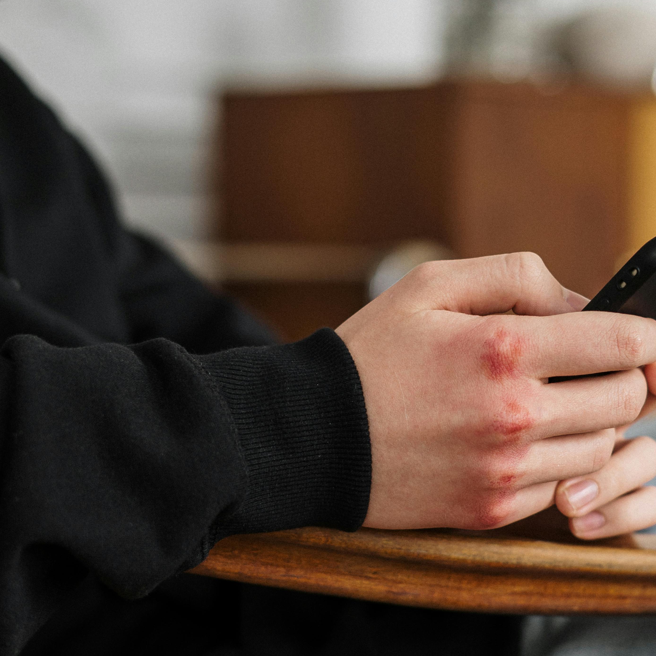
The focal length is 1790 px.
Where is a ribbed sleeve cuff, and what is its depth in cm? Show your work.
Pixel: (295, 433)
Edge pixels: (281, 347), (312, 525)
Size in pixels = sqrt((312 - 281)**2 + (525 - 347)**2) = 181 px
True size ~ 7.9 cm
Distance from the camera = focal length * true size / size in pixels = 1790 * 7.9 / 181 = 78.1 cm
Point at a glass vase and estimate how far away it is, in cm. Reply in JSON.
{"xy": [490, 18], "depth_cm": 220.0}
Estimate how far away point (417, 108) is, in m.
1.942
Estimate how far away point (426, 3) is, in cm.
252.0
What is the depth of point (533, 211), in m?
1.966
